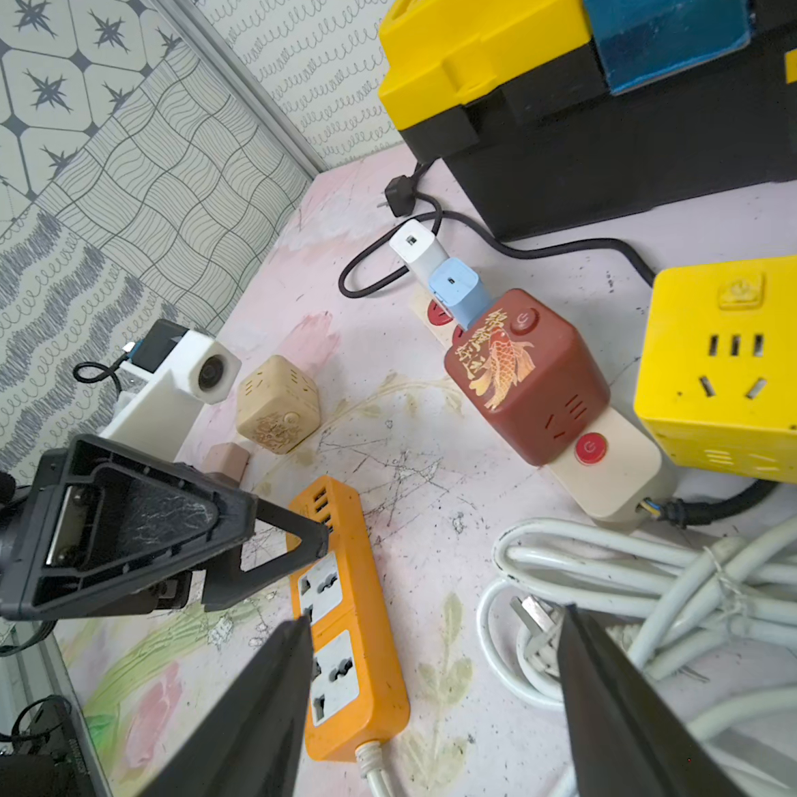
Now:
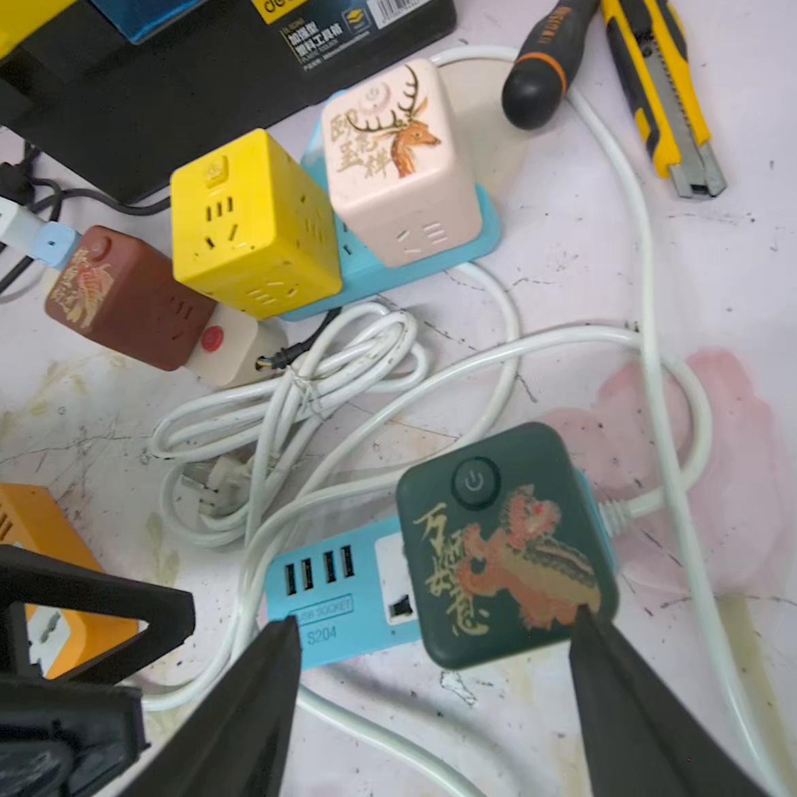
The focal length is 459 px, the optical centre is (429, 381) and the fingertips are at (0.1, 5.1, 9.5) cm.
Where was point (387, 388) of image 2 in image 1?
out of view
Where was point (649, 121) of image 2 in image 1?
out of view
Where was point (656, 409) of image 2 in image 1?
out of view
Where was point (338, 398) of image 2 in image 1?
[787, 640]
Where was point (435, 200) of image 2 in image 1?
out of view
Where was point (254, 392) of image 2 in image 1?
[644, 552]
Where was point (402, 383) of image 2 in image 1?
out of view
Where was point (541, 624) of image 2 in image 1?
out of view
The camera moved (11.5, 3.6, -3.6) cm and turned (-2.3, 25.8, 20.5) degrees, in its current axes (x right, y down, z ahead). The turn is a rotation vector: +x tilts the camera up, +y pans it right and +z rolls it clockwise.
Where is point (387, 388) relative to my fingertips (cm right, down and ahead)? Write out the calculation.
Match in image 1: out of view, so can't triangulate
Estimated depth ≈ 25.5 cm
Right of the camera = (x - centre x) · depth / focal length = (387 - 429) · 25.5 / 459 = -2.3 cm
Down from the camera = (y - centre y) · depth / focal length = (388 - 381) · 25.5 / 459 = 0.4 cm
From the fingertips = (right, down, depth) - fingertips = (-2.3, 0.4, 25.5) - (0.1, 5.1, 9.5) = (-2.4, -4.7, 16.0) cm
Between the fingers? no
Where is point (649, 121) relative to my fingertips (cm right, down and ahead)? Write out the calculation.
Match in image 1: out of view, so can't triangulate
Estimated depth ≈ 24.3 cm
Right of the camera ≈ 11.7 cm
Down from the camera ≈ -12.9 cm
From the fingertips = (right, down, depth) - fingertips = (11.7, -12.9, 24.3) - (0.1, 5.1, 9.5) = (11.6, -18.0, 14.8) cm
Between the fingers? no
